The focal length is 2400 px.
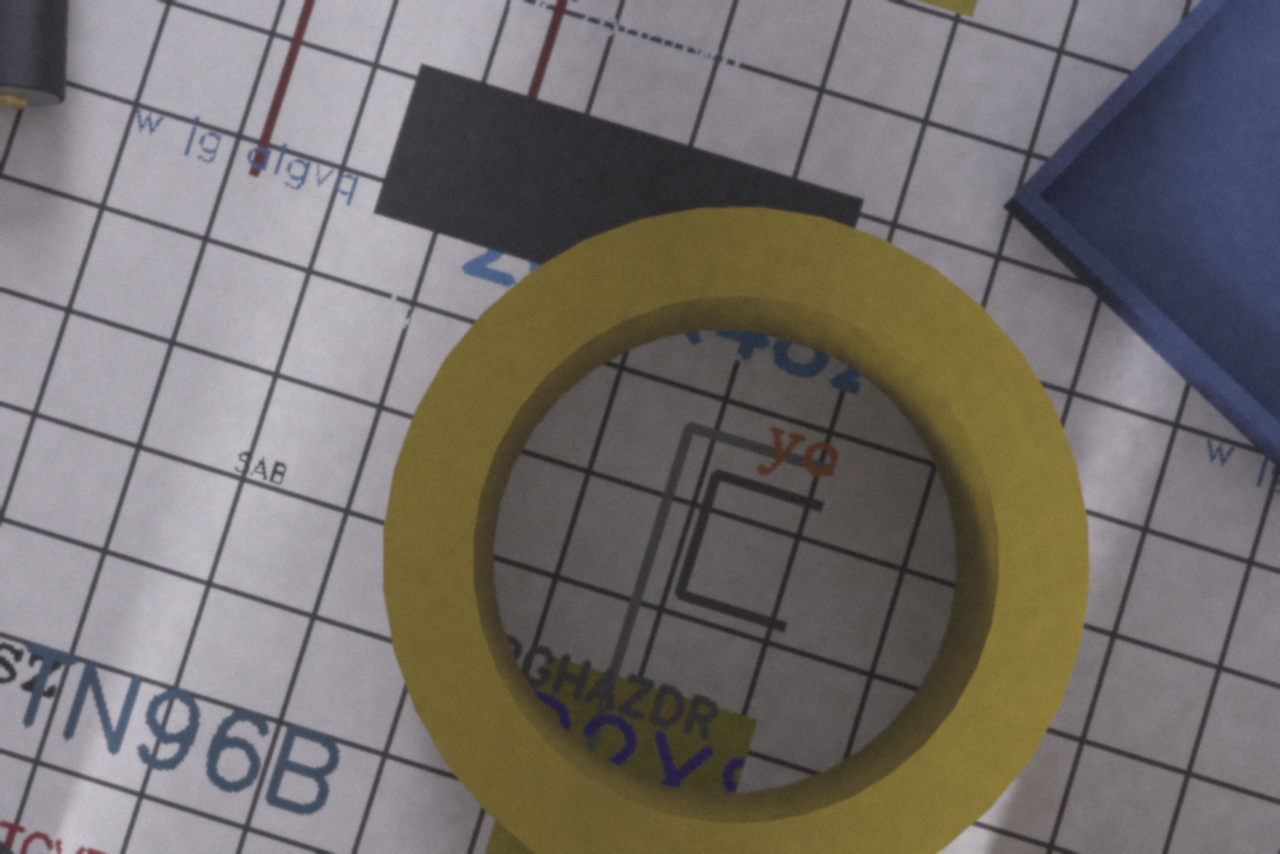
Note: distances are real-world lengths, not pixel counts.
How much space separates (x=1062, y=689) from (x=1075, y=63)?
0.113 meters

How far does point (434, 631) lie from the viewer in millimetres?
345

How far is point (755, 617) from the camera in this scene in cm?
39.3

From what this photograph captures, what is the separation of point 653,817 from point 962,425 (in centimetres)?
7.2

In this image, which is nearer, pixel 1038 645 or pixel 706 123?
pixel 1038 645

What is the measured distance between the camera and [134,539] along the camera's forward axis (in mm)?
394

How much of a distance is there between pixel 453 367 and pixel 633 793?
6.9 cm

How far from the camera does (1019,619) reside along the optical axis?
34.5 centimetres

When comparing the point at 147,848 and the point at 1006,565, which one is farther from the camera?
the point at 147,848

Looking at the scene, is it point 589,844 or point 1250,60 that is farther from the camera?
point 1250,60

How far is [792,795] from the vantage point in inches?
14.68

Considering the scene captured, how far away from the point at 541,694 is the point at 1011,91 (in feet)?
0.415

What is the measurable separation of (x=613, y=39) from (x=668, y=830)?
0.135 metres

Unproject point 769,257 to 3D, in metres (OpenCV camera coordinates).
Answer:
(0.019, -0.025, 0.348)

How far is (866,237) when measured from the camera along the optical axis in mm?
348

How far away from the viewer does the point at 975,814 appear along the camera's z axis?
1.126 feet

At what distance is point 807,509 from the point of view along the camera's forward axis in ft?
1.292

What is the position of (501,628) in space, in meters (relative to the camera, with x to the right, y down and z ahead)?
(-0.022, 0.033, 0.387)

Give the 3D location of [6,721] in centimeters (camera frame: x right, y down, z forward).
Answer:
(-10.4, 4.8, 39.2)

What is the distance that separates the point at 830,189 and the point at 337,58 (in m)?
0.085

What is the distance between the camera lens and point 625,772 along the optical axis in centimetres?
38.7
